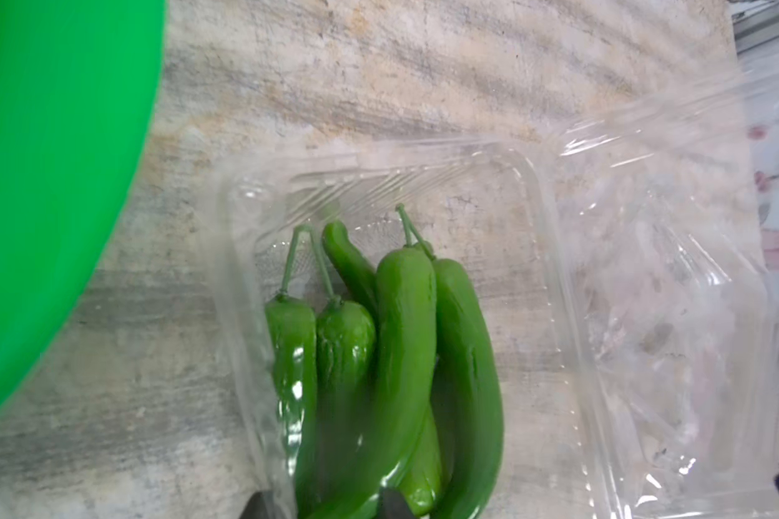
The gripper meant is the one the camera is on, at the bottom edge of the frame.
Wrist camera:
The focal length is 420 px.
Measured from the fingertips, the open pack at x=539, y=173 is 9 in away.
